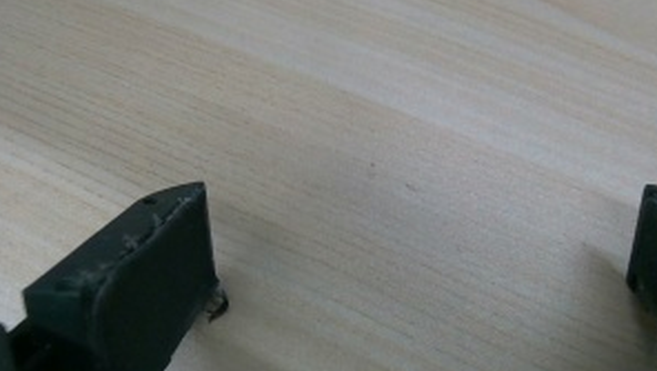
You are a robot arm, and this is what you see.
Q1. Looking at this photo, what's the depth of the point at 276,361, in inches? Format: JSON
A1. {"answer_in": 3.8}

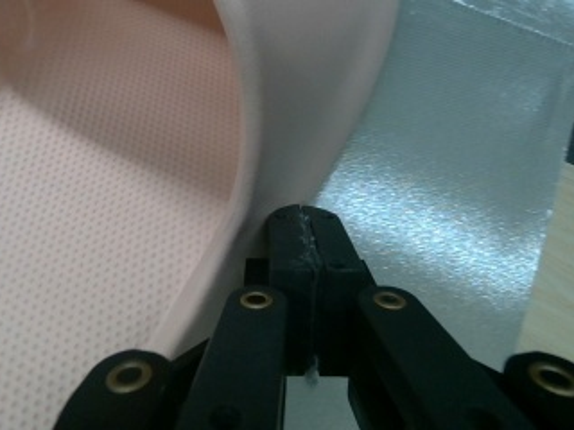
Q2. Looking at this photo, what's the depth of the point at 257,334, in inches? Format: JSON
A2. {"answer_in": 2.5}

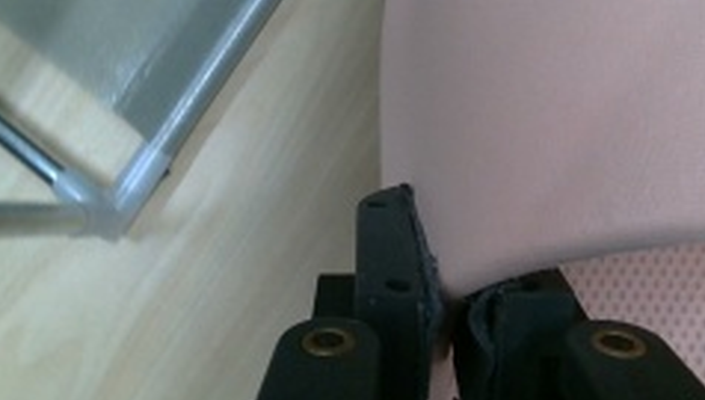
Q3. Looking at this photo, what's the depth of the point at 54,315, in inches? Format: JSON
A3. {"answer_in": 9.3}

